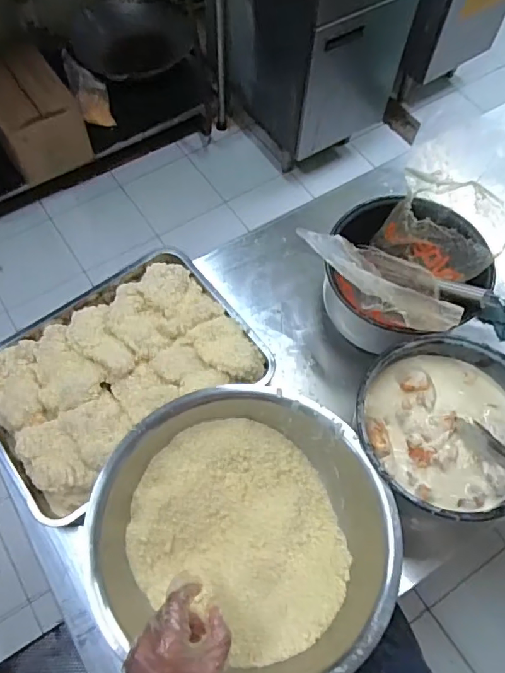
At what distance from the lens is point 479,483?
61.3 centimetres

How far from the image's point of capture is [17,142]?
1.678 metres

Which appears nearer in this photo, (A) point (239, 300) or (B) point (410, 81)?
(A) point (239, 300)

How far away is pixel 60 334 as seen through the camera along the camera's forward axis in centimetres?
73.0

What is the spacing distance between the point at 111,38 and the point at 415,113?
1.189m

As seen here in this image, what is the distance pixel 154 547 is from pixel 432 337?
445mm

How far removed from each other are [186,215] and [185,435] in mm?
1325

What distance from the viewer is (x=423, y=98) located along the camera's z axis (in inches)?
82.76

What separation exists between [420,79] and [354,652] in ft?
6.754

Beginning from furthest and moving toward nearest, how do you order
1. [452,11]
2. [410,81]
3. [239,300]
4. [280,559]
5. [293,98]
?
1. [410,81]
2. [452,11]
3. [293,98]
4. [239,300]
5. [280,559]

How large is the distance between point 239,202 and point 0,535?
1338 mm

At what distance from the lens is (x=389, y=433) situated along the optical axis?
649 millimetres

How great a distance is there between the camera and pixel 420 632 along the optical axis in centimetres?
121.9

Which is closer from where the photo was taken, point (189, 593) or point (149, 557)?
point (189, 593)

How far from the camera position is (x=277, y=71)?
1673 millimetres

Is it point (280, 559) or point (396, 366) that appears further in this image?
point (396, 366)

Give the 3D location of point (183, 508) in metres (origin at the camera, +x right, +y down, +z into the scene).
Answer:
(-0.089, 0.221, 0.626)

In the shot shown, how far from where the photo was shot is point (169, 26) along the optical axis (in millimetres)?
2014

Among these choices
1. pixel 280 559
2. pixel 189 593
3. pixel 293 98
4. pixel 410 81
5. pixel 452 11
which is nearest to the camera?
pixel 189 593

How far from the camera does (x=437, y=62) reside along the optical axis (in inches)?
78.08

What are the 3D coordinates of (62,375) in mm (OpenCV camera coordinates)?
(-265, 55, 694)

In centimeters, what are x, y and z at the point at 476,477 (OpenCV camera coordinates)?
(27.5, 17.5, 61.7)

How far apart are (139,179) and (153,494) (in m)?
1.519
